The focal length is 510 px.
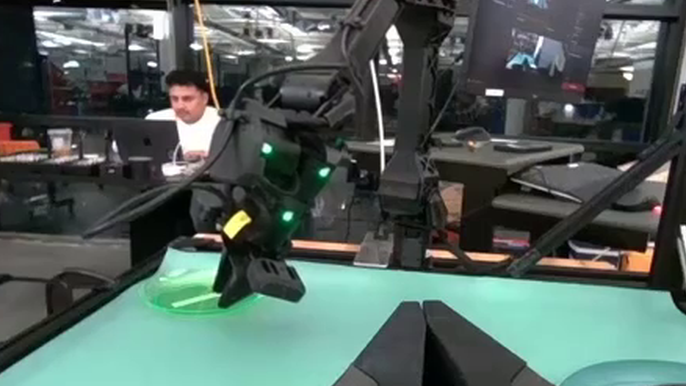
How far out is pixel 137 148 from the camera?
7.544 feet

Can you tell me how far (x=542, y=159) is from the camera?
126.8 centimetres

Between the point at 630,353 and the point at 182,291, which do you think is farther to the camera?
the point at 182,291

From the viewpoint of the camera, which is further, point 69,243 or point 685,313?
point 69,243

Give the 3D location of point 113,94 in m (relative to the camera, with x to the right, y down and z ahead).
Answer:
(-1.574, -0.666, 3.624)

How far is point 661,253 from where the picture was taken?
727mm

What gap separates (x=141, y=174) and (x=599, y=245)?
1.759 m

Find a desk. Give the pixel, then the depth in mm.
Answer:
(511, 160), 1206 mm

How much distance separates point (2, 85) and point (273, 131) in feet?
12.338

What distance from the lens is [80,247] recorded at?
337.8 centimetres

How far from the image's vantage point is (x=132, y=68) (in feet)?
11.814

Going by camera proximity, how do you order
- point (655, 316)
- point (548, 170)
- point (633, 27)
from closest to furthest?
1. point (655, 316)
2. point (548, 170)
3. point (633, 27)

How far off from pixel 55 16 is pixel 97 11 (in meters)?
0.281

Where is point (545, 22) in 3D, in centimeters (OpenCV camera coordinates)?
(48.4, -40.3, 121.0)

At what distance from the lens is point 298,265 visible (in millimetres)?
787

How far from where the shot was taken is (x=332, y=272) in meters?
0.767

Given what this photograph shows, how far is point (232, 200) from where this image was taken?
0.498 metres

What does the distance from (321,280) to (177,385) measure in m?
0.301
